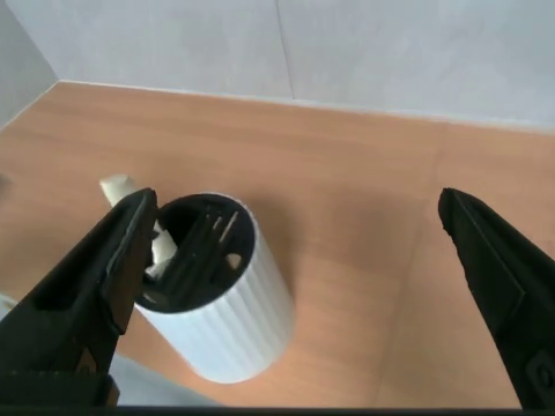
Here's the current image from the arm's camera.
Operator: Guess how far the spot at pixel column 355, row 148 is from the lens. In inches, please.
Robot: roughly 28 inches
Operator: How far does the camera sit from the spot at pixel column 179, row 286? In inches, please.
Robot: roughly 14 inches
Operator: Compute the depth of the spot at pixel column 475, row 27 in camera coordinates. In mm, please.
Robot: roughly 579 millimetres
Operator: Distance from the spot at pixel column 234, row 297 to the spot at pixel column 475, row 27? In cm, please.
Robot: roughly 55 centimetres
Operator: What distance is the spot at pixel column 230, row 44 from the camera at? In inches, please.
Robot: roughly 31 inches
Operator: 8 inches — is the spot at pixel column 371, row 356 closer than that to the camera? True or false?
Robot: false
